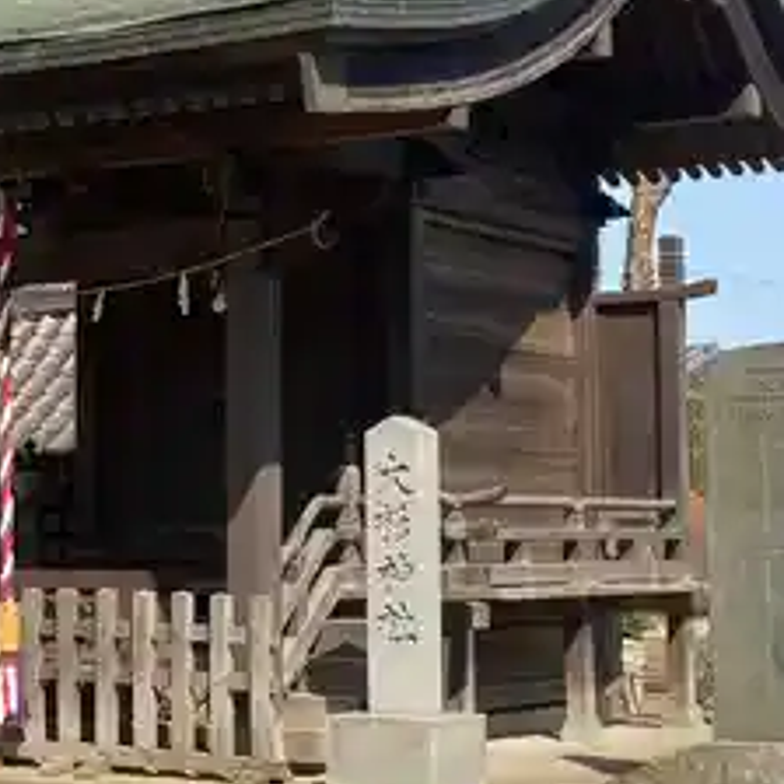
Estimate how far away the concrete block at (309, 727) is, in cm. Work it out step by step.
Edges: (306, 692), (306, 771)
True size ≈ 40.6 cm
Size in pixels = 771 - 692 = 79 px
Focal length ≈ 2200 px
Depth = focal length × true size / size in pixels = 2200 × 40.6 / 79 = 1130.6 cm
